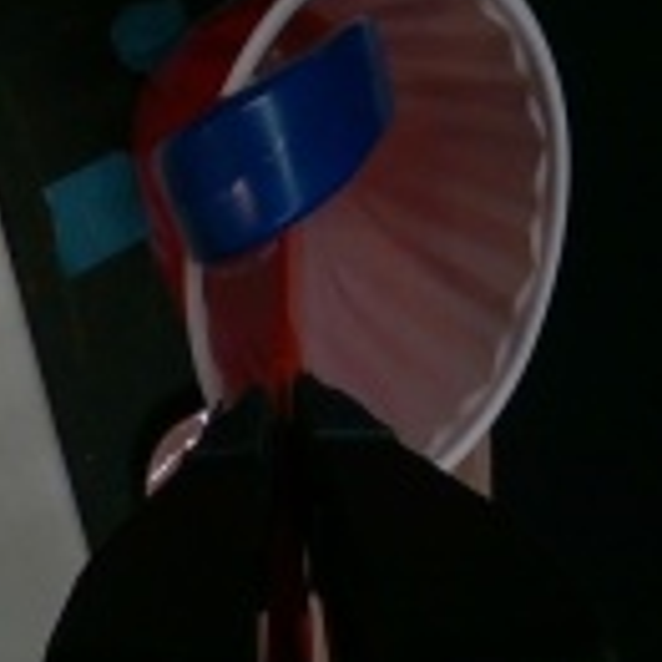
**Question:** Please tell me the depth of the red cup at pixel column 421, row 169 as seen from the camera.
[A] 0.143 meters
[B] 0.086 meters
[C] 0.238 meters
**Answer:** C

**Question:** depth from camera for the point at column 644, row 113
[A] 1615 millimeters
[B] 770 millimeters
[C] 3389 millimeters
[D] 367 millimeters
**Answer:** D

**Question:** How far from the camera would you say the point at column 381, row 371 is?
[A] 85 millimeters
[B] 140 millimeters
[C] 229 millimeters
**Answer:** C

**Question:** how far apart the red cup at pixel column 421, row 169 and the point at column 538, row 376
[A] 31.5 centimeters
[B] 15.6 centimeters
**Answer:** B

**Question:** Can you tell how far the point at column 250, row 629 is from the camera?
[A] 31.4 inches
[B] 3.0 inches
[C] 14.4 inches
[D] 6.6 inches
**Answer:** B

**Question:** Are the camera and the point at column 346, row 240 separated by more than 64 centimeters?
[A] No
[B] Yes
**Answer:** A

